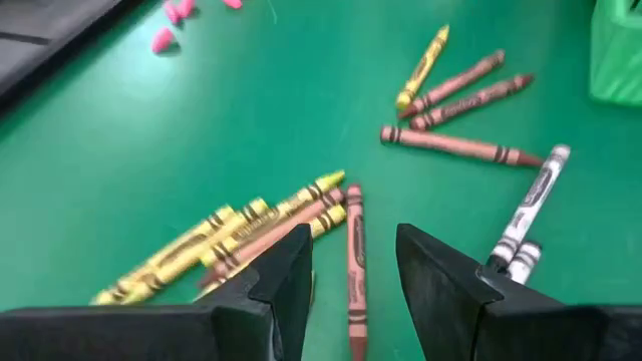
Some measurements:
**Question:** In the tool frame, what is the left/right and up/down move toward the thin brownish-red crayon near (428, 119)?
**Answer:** Right: 5.7 cm / up: 2.3 cm

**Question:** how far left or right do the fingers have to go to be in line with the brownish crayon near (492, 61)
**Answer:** Right: 10.9 cm

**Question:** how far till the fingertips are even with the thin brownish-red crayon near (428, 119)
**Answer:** Approx. 11.4 cm

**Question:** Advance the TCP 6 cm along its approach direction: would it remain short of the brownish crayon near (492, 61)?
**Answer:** Yes

